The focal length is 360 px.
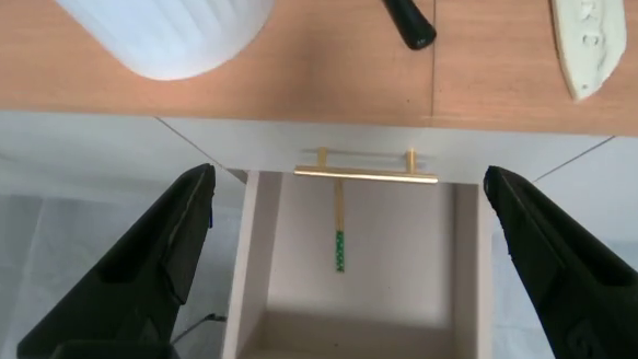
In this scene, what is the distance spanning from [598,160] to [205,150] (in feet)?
1.164

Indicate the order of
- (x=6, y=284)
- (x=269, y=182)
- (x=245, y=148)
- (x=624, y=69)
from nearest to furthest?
(x=624, y=69), (x=245, y=148), (x=269, y=182), (x=6, y=284)

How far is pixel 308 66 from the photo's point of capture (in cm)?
26.9

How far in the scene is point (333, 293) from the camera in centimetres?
59.9

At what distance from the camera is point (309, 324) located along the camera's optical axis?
0.581 m

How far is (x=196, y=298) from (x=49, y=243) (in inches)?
19.92

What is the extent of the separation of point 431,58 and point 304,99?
3.87 inches

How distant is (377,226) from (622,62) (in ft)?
1.324

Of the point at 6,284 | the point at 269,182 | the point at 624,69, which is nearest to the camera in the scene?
the point at 624,69

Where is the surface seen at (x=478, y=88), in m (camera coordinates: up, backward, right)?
(0.065, -0.252, 0.114)

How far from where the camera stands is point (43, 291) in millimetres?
1075

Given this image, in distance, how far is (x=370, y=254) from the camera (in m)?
0.599

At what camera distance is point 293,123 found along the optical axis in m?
0.262

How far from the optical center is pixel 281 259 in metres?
0.597

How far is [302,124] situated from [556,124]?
178mm

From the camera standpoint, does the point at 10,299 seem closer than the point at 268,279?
No

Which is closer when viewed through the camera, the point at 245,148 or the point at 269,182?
the point at 245,148

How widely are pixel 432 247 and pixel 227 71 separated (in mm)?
452

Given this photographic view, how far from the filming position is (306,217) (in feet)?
1.990

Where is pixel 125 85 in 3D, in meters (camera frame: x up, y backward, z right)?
(0.074, -0.285, -0.154)

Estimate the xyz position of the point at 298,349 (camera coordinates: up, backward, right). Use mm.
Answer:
(-278, -576, -34)

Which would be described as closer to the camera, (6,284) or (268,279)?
(268,279)

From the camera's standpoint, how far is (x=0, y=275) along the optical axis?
1.006 m
